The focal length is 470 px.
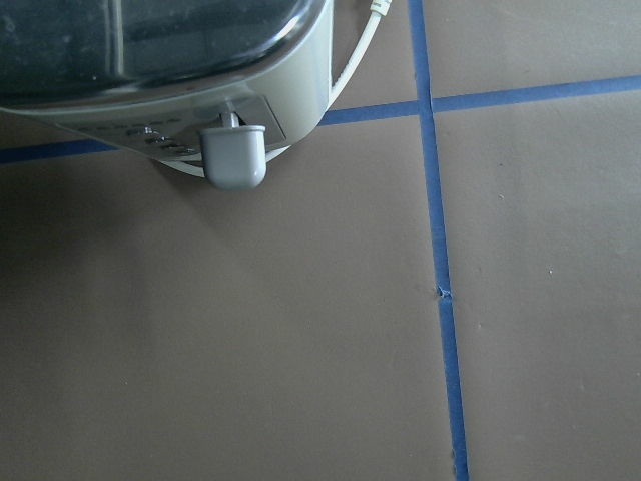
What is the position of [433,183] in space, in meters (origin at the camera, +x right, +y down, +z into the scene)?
(0.080, -0.042, 0.333)

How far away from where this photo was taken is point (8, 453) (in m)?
0.35

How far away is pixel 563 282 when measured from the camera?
0.33 m

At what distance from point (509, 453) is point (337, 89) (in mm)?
291

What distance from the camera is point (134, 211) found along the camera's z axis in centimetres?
33.8

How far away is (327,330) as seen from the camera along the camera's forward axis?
33.9 cm

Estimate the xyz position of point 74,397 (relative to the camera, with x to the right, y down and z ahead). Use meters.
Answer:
(-0.183, 0.114, 0.345)

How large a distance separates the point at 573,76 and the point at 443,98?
0.09 metres

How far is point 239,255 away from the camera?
338 millimetres

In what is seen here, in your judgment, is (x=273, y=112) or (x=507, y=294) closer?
(x=273, y=112)

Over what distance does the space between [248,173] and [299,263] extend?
150 millimetres

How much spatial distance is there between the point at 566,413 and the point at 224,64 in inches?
13.18

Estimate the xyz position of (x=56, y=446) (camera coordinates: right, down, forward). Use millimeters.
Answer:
(-198, 152, 347)

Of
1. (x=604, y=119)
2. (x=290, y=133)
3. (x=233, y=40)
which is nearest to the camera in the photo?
(x=233, y=40)

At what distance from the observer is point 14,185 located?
0.34 meters

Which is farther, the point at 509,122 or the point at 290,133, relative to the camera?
the point at 509,122

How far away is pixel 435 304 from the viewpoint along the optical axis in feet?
1.10

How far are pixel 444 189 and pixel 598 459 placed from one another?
22.8 cm

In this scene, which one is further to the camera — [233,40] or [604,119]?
[604,119]

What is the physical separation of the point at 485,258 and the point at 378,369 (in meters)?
0.11

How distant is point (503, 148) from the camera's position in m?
0.33

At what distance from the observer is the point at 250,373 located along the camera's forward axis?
34.2cm

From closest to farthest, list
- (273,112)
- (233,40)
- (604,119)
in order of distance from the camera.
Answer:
(233,40), (273,112), (604,119)
